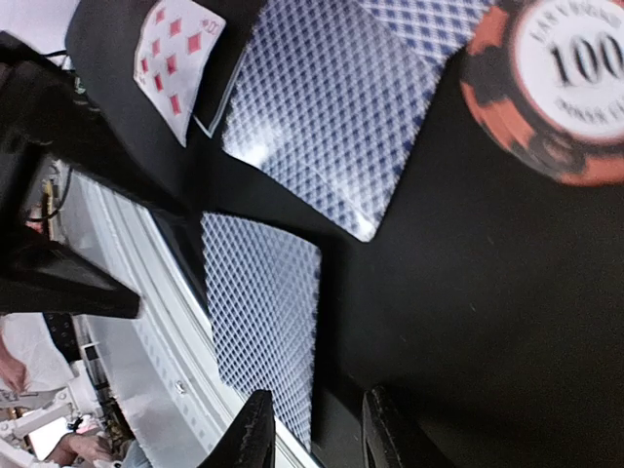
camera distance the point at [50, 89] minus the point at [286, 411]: -5 centimeters
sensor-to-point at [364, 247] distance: 9 centimeters
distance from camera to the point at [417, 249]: 8 centimeters
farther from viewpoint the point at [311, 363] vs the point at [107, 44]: The point at [107, 44]
